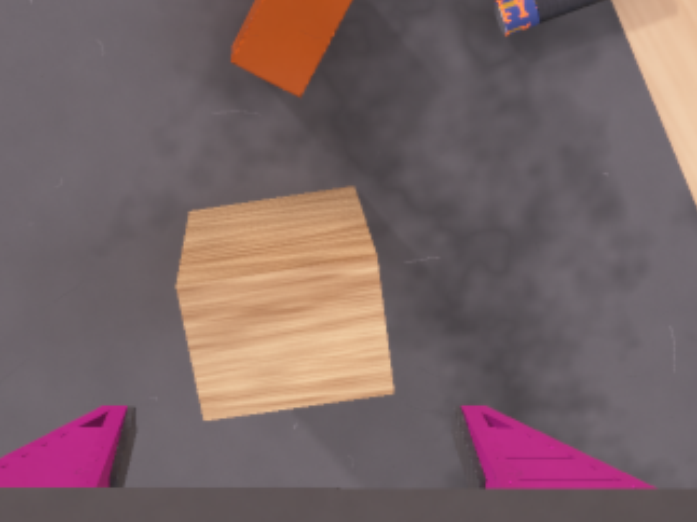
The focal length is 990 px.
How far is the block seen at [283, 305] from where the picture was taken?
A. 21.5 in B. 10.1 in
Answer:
B
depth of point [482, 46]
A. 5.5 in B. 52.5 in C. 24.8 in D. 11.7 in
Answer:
D
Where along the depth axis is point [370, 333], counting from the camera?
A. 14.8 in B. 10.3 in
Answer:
B
